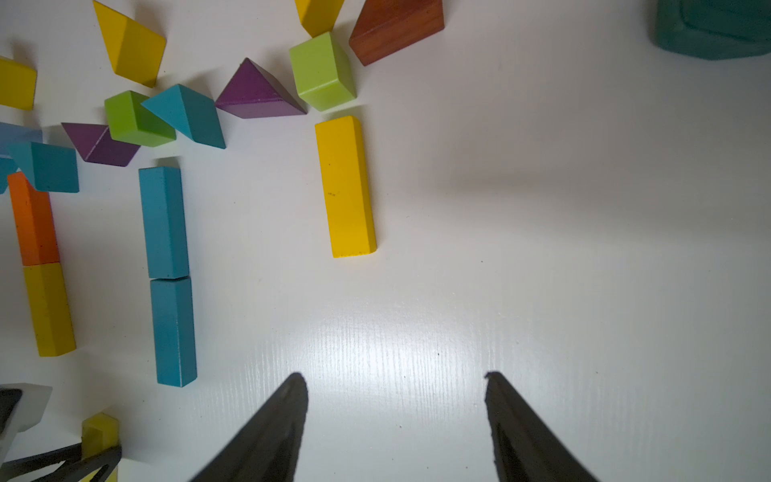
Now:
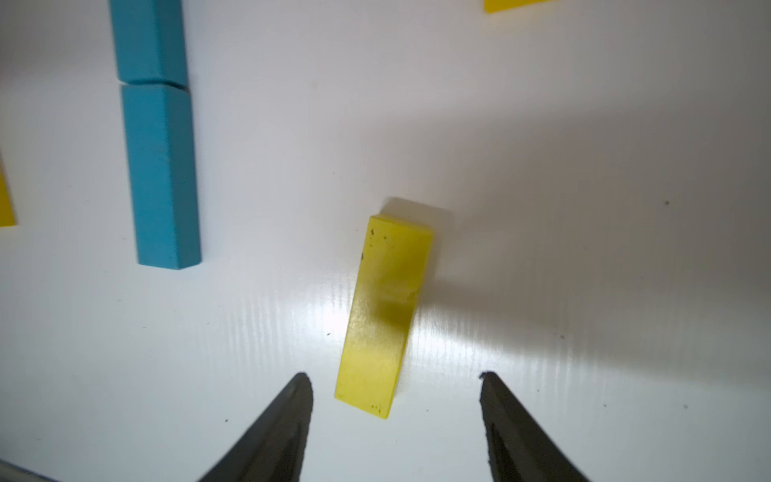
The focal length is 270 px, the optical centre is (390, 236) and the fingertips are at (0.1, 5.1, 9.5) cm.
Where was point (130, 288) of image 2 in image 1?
[151, 404]
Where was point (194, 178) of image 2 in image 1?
[193, 328]
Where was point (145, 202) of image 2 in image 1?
[162, 347]
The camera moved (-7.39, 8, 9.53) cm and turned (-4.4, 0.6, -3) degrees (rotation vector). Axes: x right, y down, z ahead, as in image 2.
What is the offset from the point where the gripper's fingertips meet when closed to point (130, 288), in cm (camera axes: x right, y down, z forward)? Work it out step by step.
Same point in image 1: (151, 404)
Lens distortion: small, but non-square pixels can throw off triangulation
Depth ≈ 17.2 cm
Right of the camera ≈ -16.6 cm
Down from the camera ≈ 3.1 cm
From the fingertips = (right, down, depth) - fingertips = (-16.6, 3.1, 17.2) - (0.1, 5.1, 9.5) = (-16.7, -2.0, 7.7) cm
Is that point where the fingertips would close? no
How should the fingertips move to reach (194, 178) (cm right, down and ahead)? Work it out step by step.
Same point in image 1: (193, 328)
Lens distortion: small, but non-square pixels can throw off triangulation
Depth ≈ 15.1 cm
Right of the camera ≈ -11.0 cm
Down from the camera ≈ -3.0 cm
From the fingertips = (right, down, depth) - fingertips = (-11.0, -3.0, 15.1) - (0.1, 5.1, 9.5) = (-11.1, -8.1, 5.6) cm
Is that point where the fingertips would close? no
